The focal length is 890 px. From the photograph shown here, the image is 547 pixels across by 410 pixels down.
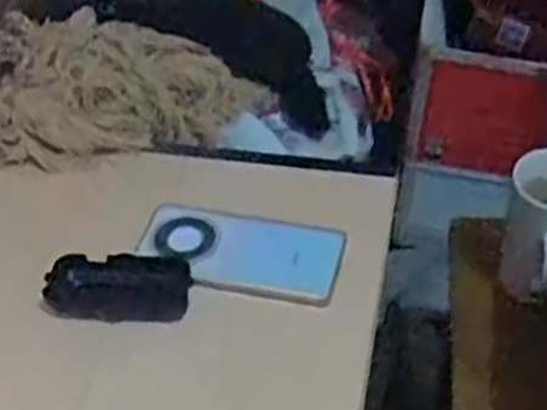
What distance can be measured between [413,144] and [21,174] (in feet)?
2.285

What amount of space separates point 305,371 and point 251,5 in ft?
2.103

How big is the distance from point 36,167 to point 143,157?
0.098m

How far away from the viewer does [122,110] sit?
82.3cm

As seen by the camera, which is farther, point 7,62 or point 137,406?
point 7,62

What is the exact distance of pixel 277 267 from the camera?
2.271ft

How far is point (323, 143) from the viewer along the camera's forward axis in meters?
1.131

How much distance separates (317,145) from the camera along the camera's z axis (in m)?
1.100

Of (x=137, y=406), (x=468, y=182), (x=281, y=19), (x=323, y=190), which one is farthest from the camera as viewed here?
(x=468, y=182)

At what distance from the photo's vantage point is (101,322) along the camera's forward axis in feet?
2.170

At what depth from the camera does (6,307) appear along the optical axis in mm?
682

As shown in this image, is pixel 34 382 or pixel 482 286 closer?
pixel 34 382

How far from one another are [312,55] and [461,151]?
0.330m

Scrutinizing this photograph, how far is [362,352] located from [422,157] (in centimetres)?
74.3

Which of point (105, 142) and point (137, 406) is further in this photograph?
point (105, 142)

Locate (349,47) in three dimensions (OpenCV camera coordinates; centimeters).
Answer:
(10.3, -21.5, 123.2)

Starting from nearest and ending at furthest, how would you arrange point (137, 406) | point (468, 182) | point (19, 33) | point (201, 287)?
point (137, 406)
point (201, 287)
point (19, 33)
point (468, 182)

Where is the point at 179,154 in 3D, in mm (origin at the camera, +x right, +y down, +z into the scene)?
(-85, -46, 805)

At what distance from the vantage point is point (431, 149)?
4.383ft

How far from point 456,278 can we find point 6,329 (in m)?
0.455

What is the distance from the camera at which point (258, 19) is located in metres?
1.153

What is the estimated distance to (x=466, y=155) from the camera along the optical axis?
132.5cm

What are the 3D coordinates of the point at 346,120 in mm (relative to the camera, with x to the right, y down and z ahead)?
(92, -107, 1129)
